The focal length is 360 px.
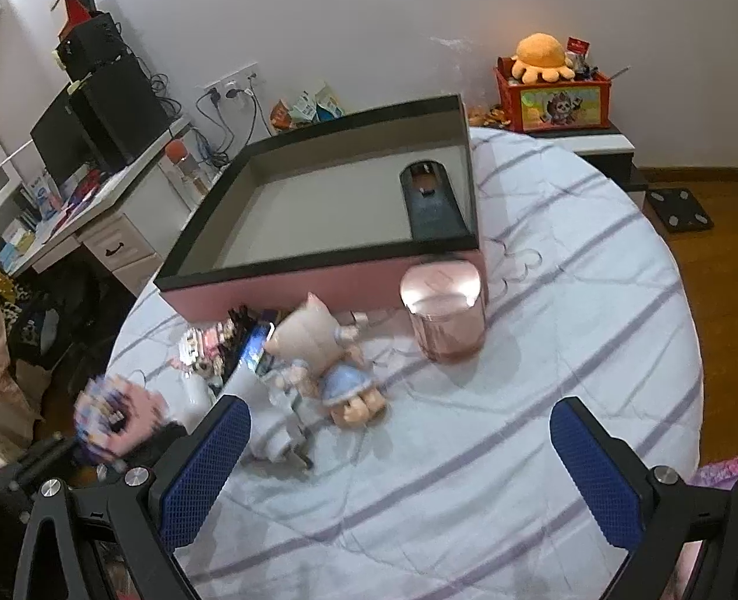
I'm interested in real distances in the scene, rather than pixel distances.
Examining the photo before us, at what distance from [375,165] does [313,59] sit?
0.925 m

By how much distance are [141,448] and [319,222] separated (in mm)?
264

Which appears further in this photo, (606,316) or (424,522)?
(606,316)

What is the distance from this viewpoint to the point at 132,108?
932 mm

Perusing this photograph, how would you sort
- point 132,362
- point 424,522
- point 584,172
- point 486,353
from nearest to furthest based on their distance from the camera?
point 424,522 → point 486,353 → point 584,172 → point 132,362

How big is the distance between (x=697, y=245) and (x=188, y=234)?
1502 mm

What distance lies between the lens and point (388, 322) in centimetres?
25.3

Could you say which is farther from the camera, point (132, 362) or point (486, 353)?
point (132, 362)

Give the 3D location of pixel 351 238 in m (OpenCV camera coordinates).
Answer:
(-0.016, -0.055, 0.319)

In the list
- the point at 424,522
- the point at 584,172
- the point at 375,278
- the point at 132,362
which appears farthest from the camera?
the point at 132,362

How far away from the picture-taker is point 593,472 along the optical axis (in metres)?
0.073

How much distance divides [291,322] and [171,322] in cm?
21.0

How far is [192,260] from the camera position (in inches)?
13.39

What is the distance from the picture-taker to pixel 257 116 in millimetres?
1186

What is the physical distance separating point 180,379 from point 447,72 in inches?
42.75

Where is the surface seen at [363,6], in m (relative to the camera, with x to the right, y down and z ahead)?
(-0.040, -0.917, 0.848)

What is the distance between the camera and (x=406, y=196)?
315mm

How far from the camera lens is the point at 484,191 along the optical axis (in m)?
0.307

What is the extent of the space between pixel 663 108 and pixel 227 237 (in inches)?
60.17

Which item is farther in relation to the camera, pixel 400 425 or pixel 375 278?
pixel 375 278

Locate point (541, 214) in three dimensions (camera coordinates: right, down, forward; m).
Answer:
(0.141, -0.071, 0.266)

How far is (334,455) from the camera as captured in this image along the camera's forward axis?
203mm

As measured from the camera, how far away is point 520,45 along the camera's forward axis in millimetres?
788
